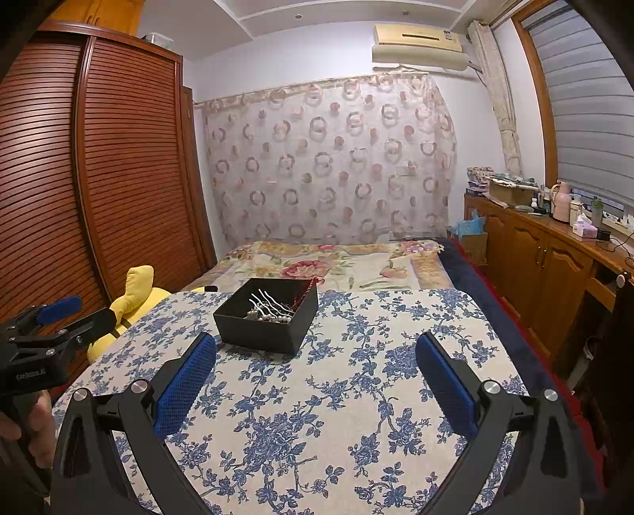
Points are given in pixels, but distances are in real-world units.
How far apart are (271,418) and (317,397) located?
6.0cm

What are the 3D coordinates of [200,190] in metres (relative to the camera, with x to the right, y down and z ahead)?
(-1.108, -0.744, 2.087)

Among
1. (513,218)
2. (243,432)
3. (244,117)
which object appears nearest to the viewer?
(243,432)

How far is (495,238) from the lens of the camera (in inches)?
56.66

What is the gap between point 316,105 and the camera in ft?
5.907

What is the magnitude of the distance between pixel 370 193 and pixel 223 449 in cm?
212.7

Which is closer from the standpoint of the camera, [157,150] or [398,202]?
[157,150]

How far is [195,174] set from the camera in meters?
1.955

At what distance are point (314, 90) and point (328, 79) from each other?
0.556 feet

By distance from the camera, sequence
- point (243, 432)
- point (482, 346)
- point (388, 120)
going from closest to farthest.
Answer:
point (243, 432) → point (482, 346) → point (388, 120)

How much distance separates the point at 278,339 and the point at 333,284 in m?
0.807

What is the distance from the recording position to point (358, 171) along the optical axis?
1.996 m

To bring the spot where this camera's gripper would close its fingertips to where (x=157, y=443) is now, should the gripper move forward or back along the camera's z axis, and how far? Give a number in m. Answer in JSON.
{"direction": "back", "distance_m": 0.090}

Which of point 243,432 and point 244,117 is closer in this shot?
point 243,432

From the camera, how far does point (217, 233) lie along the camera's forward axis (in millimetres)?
2375

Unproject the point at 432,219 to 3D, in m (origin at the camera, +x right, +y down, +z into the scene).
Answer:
(1.062, -0.440, 2.019)

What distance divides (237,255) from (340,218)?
1.075 meters

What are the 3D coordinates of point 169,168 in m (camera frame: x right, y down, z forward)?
(-0.800, -0.540, 1.078)

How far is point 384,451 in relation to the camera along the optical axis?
0.585 feet

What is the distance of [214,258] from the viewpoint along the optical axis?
2378mm

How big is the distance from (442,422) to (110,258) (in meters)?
1.115

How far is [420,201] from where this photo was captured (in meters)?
1.982

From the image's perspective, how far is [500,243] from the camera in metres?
1.373

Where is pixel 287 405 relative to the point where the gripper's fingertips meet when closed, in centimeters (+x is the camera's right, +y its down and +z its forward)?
(-3.4, 12.3, 11.8)

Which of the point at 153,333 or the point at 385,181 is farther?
the point at 385,181

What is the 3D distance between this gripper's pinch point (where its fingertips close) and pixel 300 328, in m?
0.225

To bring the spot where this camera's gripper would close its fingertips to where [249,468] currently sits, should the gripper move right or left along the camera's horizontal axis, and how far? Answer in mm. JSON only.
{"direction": "left", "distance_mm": 65}
